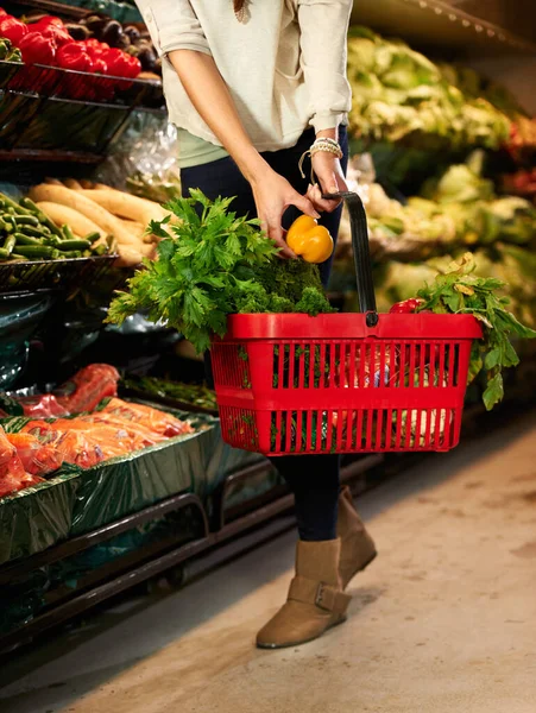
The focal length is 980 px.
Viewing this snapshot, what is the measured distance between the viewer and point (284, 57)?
7.48ft

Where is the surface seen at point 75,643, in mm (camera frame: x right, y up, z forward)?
(-493, -735, 2523)

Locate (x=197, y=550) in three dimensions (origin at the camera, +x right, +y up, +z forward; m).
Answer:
(-0.19, -0.53, 2.68)

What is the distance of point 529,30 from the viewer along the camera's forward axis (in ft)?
17.3

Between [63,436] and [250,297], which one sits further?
[63,436]

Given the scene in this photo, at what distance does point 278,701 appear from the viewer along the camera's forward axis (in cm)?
212

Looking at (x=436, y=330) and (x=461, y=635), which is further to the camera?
(x=461, y=635)

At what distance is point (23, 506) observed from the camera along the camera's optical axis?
2.12 metres

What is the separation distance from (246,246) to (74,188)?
1378 mm

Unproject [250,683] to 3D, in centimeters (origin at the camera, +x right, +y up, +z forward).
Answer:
(-4, -73, 221)

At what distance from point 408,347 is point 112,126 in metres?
1.44

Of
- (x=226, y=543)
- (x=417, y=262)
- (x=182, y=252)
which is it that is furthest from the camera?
(x=417, y=262)

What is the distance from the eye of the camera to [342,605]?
8.13 feet

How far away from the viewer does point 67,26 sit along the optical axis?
2.85 m

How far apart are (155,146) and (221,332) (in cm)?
179

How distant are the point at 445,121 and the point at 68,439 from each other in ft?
9.31

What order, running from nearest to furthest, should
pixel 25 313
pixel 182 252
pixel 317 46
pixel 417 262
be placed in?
pixel 182 252 → pixel 317 46 → pixel 25 313 → pixel 417 262

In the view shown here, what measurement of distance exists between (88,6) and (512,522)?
2221mm

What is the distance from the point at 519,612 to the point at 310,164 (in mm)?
1269

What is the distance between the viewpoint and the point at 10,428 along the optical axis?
8.19ft

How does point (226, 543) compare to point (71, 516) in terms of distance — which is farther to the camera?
point (226, 543)

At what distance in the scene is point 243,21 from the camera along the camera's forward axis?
2.16 meters

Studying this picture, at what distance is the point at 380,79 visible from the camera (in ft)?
15.2
